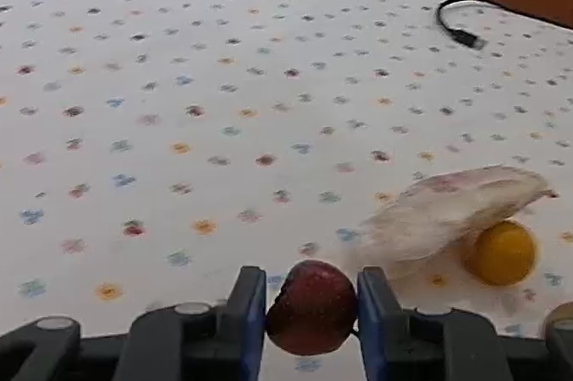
1. Toward which side of the image, left or right, must the small orange at (502, 257) move to be horizontally centred?
Left
2. is the small orange at (502, 257) less than 0.06 meters across
Yes
